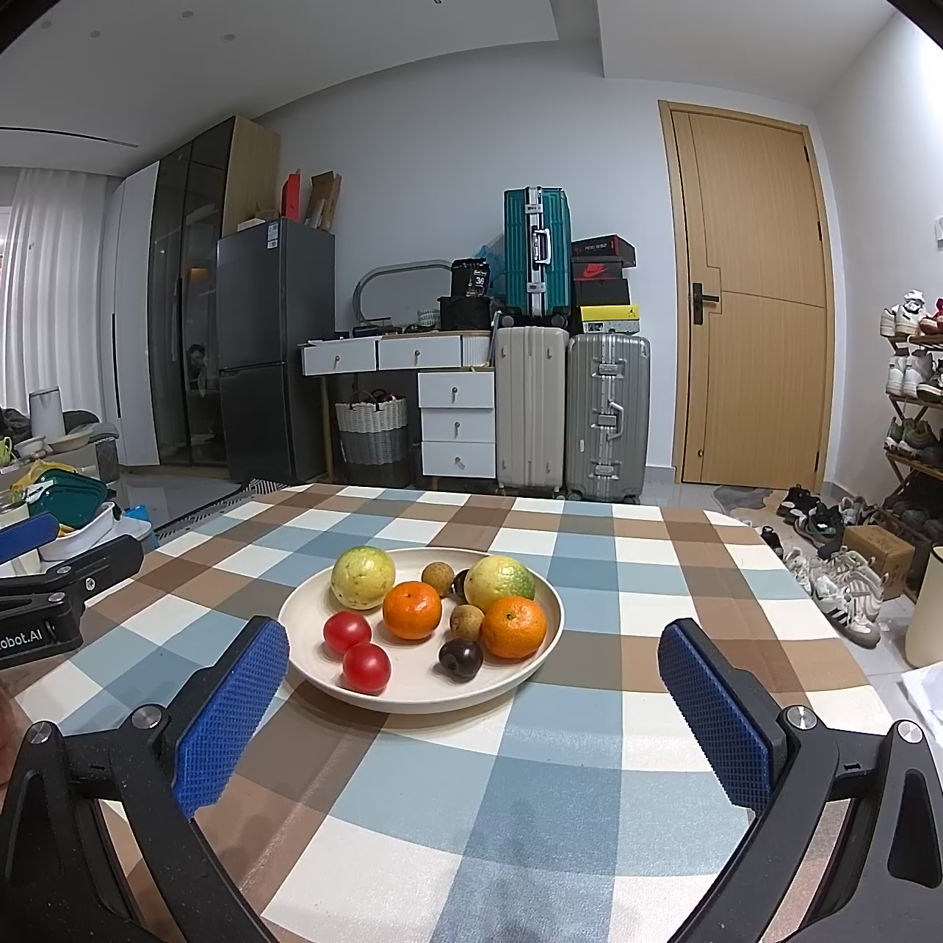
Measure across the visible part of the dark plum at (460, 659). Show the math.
True size ~ 2.7 cm
Endpoints: (438, 655), (482, 664)
Size in pixels = sqrt((482 - 438)**2 + (664 - 655)**2) = 45 px
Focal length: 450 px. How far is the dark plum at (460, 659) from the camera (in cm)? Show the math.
Depth = focal length * true size / size in pixels = 450 * 2.7 / 45 = 27.0 cm
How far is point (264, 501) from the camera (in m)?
0.62
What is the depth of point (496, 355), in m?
1.85
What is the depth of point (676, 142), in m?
1.67
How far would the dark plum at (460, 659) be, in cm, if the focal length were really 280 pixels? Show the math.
Depth = focal length * true size / size in pixels = 280 * 2.7 / 45 = 16.8 cm
